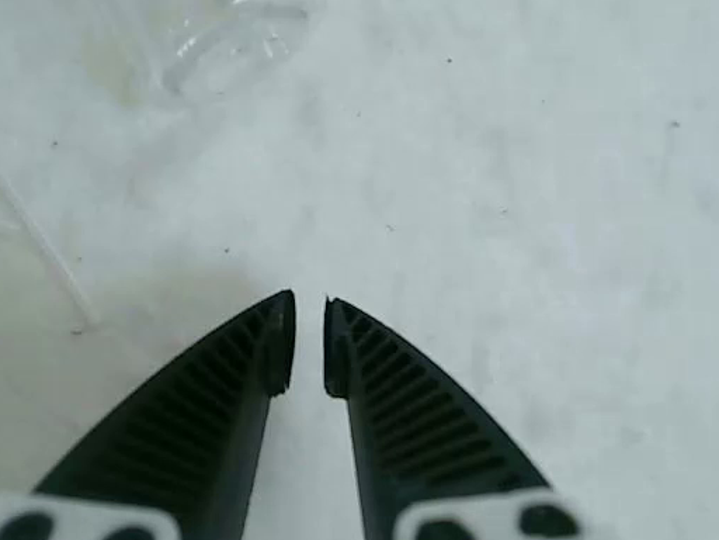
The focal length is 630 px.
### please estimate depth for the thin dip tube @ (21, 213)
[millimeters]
149 mm

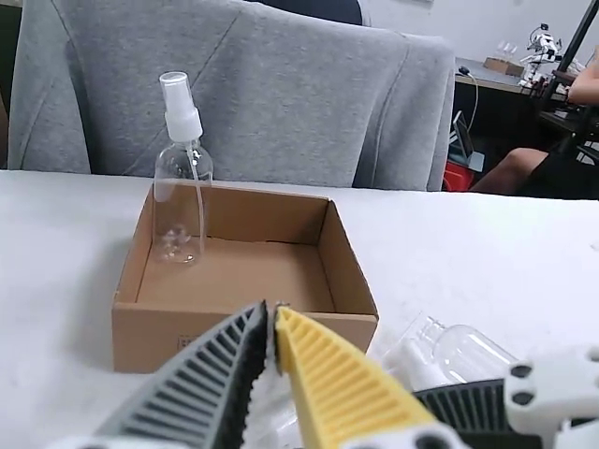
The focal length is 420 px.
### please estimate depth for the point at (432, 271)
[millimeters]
394 mm

